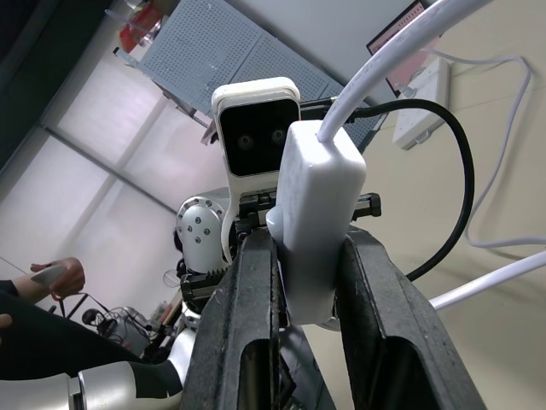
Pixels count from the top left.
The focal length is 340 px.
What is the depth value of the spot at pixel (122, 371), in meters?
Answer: 0.32
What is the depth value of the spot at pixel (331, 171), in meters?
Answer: 0.07
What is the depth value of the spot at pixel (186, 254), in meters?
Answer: 0.30
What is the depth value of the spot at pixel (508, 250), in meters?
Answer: 0.28
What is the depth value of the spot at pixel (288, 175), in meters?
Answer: 0.08
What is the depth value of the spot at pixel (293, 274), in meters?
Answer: 0.09
